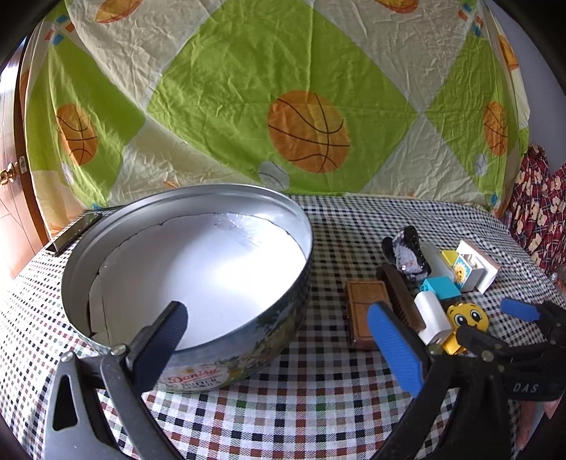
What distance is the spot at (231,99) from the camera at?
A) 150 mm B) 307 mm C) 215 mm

B

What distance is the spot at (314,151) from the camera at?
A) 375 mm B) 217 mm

A

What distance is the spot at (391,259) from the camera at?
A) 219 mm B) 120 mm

A

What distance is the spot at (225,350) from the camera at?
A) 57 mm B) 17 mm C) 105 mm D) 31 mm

C

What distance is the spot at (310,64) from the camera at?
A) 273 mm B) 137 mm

A

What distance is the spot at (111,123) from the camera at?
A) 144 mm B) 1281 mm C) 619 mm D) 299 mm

D

